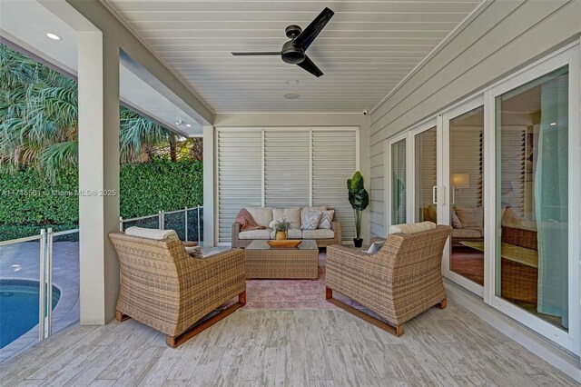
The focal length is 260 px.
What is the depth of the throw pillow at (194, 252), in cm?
229.3
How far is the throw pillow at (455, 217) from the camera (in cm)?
302.1
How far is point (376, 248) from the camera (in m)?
2.389
